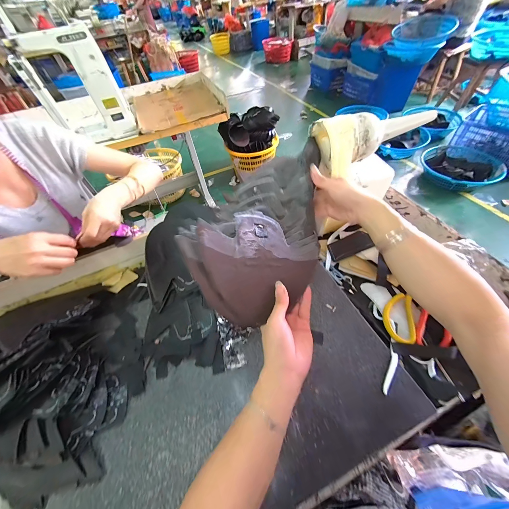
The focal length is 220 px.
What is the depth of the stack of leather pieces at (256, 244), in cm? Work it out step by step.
Edge pixels: (186, 265), (320, 157)
Real size ~ 30.3 cm
Apparent size = sqrt((320 - 186)**2 + (265 - 157)**2) = 172 px
Distance = focal length * real size / apparent size = 220 * 30.3 / 172 = 38.8 cm
